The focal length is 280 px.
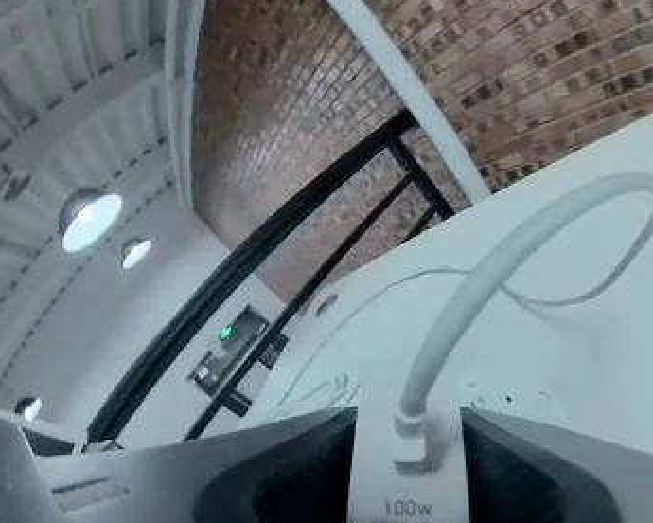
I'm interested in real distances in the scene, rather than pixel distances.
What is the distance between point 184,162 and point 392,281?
3.83 m

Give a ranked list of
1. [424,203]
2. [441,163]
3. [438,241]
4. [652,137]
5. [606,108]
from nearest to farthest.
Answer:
[652,137] → [438,241] → [606,108] → [441,163] → [424,203]

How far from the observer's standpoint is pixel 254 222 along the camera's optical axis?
11.216 feet

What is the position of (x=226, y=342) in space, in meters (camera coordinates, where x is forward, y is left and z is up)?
(5.102, 1.814, -1.393)

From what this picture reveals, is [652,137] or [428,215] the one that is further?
[428,215]

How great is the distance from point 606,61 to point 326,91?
3.956 ft

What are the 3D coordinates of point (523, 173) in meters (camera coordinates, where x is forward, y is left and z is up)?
(0.914, -0.753, 0.365)

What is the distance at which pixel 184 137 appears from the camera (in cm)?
301.0

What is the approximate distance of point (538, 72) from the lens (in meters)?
0.64

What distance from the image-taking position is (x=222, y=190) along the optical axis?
3414mm

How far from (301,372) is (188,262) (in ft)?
16.86

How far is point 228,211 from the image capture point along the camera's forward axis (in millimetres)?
3793

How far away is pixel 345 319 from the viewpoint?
47.0 centimetres

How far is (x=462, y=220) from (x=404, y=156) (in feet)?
2.52

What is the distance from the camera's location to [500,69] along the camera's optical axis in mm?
723

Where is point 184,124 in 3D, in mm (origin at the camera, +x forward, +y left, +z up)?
(2755, 1477, 1341)

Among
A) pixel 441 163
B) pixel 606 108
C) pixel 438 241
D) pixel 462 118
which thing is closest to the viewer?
pixel 438 241

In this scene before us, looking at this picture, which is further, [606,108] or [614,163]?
[606,108]

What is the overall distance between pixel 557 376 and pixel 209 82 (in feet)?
8.42

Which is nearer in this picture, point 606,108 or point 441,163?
point 606,108

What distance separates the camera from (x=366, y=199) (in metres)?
1.74

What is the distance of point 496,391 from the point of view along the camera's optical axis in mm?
164

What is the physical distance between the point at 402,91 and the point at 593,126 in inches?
26.66
